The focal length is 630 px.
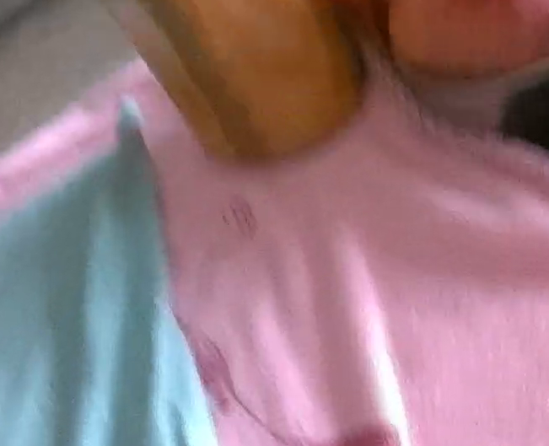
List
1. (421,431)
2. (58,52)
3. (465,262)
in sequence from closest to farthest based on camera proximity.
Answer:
1. (421,431)
2. (465,262)
3. (58,52)

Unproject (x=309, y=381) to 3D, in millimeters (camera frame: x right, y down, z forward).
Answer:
(12, 53, 206)

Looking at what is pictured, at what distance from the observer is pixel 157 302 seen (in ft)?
0.80

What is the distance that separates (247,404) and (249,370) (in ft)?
0.04

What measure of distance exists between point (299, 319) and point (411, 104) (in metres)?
0.11

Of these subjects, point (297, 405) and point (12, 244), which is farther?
point (12, 244)

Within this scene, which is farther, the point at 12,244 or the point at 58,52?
the point at 58,52

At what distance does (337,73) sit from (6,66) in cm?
168.4

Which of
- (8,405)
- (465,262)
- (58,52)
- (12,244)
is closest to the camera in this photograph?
(465,262)

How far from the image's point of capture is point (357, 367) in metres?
0.20

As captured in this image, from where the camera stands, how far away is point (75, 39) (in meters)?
1.57

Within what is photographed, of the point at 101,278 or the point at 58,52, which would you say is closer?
the point at 101,278

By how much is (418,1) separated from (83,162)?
211mm

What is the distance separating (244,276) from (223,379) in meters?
0.04

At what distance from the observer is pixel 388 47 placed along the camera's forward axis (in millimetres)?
265

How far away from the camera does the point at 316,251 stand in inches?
9.51

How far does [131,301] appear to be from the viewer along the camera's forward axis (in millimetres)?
250

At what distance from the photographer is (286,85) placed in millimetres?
264

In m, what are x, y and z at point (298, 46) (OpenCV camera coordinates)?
(0.011, -0.075, 0.257)

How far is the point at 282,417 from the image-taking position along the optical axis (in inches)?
7.91

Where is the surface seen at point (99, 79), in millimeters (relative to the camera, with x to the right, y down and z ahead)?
(-377, -329, 1333)

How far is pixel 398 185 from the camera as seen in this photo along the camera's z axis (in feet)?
0.81

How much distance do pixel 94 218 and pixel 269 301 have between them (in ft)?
0.38
